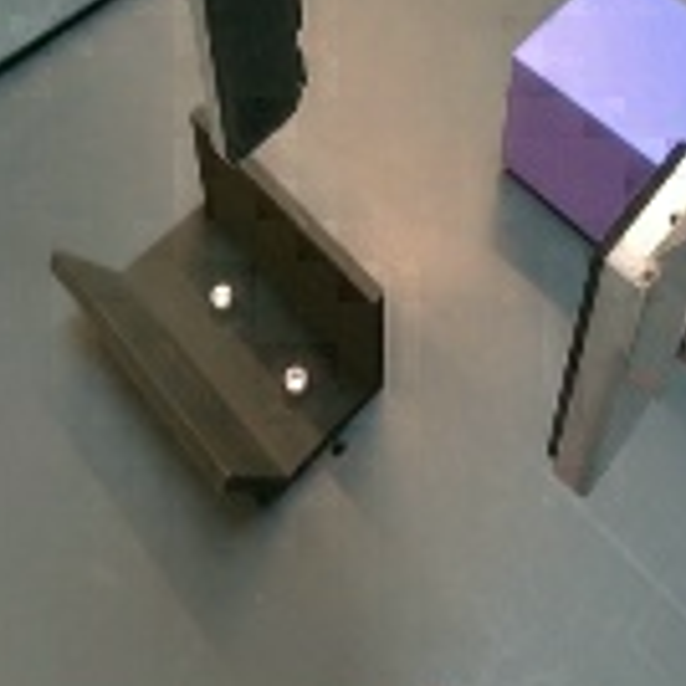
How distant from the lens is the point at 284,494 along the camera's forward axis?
0.333 meters

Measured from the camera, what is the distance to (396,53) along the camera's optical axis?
46.4 centimetres

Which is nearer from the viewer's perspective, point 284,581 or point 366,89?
point 284,581

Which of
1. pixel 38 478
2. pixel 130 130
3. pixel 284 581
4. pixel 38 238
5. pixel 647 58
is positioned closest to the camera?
pixel 284 581

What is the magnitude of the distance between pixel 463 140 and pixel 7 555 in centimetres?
26.9

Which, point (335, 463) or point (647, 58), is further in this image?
point (647, 58)

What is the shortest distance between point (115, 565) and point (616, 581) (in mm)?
201

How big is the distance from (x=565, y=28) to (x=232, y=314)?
0.188m

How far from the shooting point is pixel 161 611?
1.016 feet

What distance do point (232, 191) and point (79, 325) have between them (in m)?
0.086

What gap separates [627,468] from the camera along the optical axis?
1.098ft

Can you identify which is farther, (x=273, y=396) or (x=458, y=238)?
(x=458, y=238)

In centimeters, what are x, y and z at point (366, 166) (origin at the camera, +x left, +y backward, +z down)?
(-1.2, -42.2, -6.8)

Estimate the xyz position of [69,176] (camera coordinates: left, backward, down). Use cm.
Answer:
(14.2, -42.4, -6.4)

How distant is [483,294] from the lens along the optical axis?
381mm

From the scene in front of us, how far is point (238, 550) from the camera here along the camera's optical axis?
321mm

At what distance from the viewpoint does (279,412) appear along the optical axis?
34.5 centimetres

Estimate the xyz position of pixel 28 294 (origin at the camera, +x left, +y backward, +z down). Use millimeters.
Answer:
(150, -387, -17)

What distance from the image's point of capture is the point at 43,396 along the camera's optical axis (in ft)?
1.178

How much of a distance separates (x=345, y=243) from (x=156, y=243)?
9.2 cm

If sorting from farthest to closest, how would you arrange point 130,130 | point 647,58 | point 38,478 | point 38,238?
point 130,130
point 38,238
point 647,58
point 38,478

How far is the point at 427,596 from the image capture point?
310 millimetres

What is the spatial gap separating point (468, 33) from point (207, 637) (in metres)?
0.303
